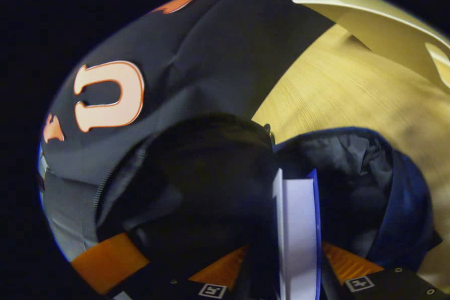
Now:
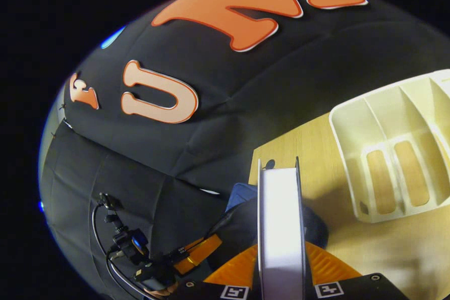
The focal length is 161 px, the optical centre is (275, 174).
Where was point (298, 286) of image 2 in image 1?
on the gripper
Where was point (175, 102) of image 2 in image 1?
[119, 89]
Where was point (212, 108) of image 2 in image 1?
[161, 81]
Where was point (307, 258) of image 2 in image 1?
on the gripper
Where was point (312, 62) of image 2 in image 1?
out of view
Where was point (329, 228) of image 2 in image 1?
[415, 163]
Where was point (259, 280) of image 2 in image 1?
on the gripper
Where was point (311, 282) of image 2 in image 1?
on the gripper
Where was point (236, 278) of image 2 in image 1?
on the gripper
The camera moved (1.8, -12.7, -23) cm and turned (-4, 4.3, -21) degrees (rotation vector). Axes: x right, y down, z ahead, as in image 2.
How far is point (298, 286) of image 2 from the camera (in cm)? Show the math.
Same point in image 1: it moves with the camera, so can't triangulate
Estimated depth ≈ 9.5 cm
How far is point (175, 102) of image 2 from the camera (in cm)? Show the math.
Same point in image 1: (119, 89)
Lens distortion: too large to triangulate
Estimated depth ≈ 37.7 cm
